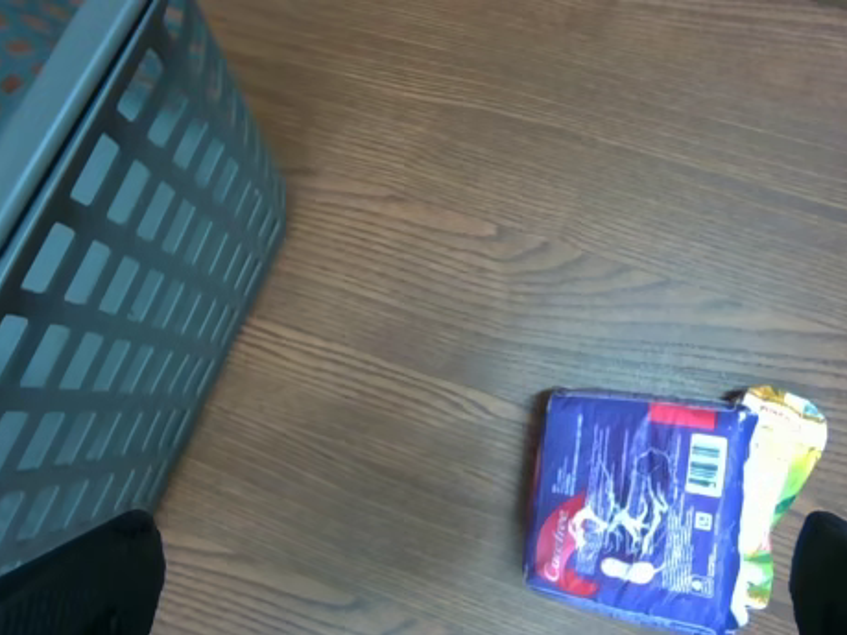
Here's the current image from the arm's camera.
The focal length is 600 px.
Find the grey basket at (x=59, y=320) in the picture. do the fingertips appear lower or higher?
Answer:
In the picture, the fingertips appear lower than the grey basket at (x=59, y=320).
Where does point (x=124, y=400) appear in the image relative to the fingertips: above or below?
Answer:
Point (x=124, y=400) appears above the fingertips in the image.
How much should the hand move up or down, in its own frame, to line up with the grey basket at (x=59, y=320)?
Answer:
The gripper should go 25 mm down.
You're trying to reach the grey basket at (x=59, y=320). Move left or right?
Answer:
Going by the photo, left.
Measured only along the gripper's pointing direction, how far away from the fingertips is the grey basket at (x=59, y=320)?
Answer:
Close to 140 mm.
